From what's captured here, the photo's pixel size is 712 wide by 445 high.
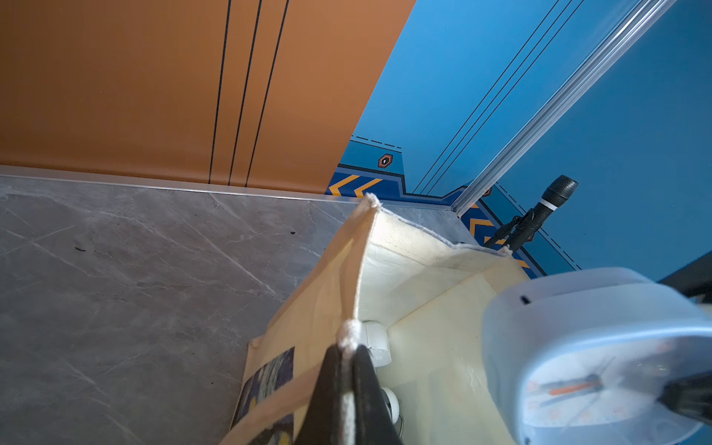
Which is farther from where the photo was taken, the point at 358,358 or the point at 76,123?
the point at 76,123

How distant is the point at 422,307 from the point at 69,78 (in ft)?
1.785

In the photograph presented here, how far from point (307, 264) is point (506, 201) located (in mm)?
848

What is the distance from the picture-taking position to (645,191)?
0.676 meters

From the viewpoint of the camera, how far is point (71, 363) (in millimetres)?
261

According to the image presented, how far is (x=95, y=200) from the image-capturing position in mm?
374

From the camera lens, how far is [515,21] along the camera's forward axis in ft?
1.790

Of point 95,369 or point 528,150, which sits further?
point 528,150

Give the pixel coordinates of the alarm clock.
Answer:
(593, 346)

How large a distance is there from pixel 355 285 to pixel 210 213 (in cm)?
42.1

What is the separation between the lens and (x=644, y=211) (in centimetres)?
68.0

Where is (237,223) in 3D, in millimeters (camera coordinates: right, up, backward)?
(-210, -8, -463)

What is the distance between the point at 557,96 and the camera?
771 millimetres

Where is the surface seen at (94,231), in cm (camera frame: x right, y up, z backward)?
(-36.0, -1.6, -34.8)

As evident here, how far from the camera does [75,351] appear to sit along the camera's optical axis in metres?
0.268

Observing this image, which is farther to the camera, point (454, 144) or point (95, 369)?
point (454, 144)

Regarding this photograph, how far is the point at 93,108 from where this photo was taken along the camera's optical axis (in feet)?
1.216

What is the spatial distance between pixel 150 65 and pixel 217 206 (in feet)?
0.714
